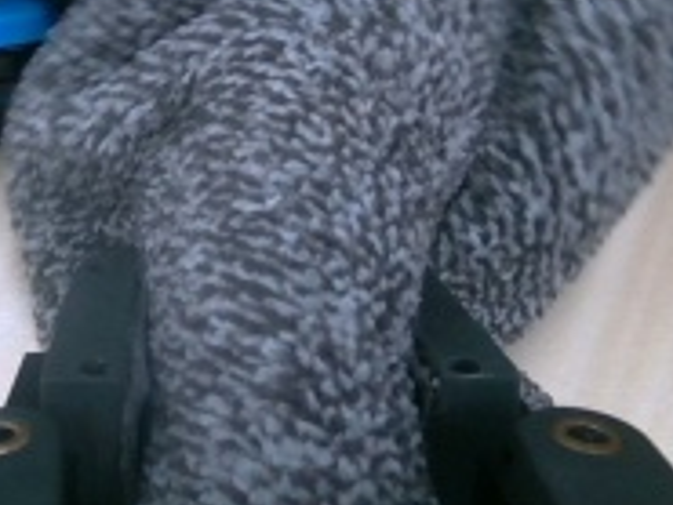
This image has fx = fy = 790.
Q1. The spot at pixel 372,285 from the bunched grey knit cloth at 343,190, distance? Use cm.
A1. 1.0

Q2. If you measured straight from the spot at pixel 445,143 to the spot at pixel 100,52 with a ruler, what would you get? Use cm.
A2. 3.9

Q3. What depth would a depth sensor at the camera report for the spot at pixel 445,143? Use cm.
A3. 8.8

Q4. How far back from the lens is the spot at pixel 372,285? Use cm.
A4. 7.6

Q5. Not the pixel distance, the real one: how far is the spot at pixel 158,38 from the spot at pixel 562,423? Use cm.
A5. 5.5

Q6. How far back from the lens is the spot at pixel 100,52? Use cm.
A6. 8.5

